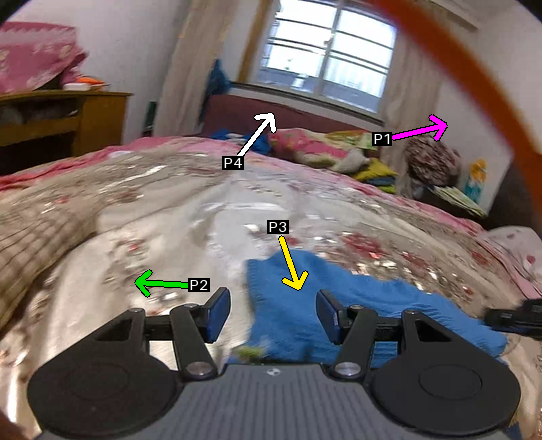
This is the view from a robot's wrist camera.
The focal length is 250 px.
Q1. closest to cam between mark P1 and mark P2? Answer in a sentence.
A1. Mark P2 is closer to the camera.

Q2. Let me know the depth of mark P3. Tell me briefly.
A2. 0.23 m from the camera.

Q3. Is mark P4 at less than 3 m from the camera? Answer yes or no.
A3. Yes

